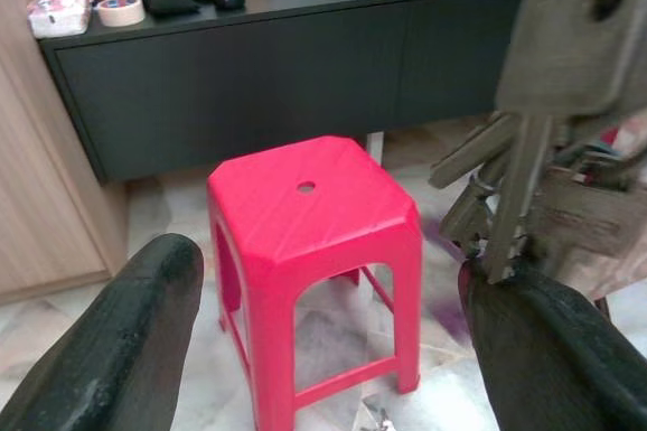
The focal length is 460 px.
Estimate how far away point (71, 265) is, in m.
1.039
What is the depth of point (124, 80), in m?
0.960
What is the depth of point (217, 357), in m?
0.987
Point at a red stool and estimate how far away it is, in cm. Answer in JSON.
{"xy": [309, 212], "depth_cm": 64.9}
